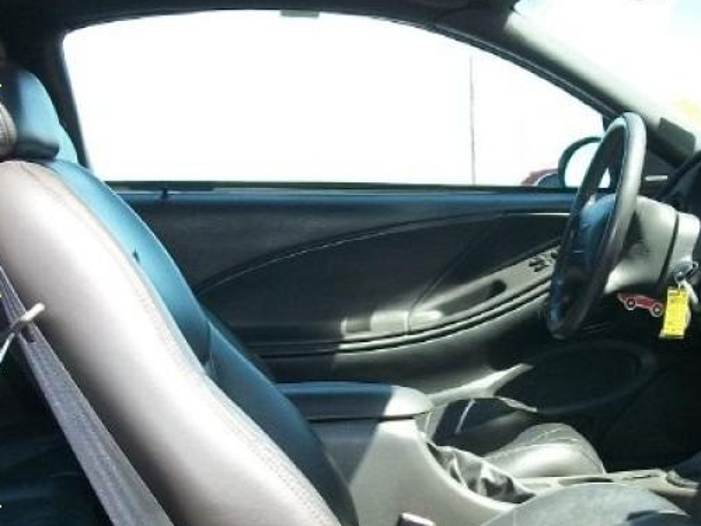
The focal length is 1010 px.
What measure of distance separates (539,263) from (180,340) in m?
1.80

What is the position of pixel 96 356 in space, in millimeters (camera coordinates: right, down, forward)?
(-252, 95, 1023)

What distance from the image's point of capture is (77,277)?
41.5 inches

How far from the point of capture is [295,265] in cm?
276

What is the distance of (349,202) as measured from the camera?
2.80 metres

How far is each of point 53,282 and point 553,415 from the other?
1.66 metres

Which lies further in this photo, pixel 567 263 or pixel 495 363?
pixel 495 363

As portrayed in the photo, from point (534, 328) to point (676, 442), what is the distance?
1.55 feet

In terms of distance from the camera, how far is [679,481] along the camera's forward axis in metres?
1.96

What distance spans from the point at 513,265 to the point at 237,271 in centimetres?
75

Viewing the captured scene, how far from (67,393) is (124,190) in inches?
71.1

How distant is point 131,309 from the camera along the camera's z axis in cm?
105

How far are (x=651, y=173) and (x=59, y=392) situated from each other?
2.01m

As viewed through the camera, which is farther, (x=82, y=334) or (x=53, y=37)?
(x=53, y=37)

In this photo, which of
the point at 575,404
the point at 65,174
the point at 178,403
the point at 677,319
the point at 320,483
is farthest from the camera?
the point at 575,404

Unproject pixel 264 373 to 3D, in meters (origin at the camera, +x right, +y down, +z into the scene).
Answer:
(-0.14, 0.19, 1.71)

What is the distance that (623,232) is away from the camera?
6.56 ft

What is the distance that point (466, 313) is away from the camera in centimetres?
272

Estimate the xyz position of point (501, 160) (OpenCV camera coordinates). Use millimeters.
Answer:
(425, -285, 2850)

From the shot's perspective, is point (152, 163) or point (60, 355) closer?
point (60, 355)

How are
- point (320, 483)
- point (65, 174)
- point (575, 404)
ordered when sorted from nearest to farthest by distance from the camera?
point (65, 174) → point (320, 483) → point (575, 404)

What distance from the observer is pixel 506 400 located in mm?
2438

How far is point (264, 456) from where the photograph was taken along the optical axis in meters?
1.03
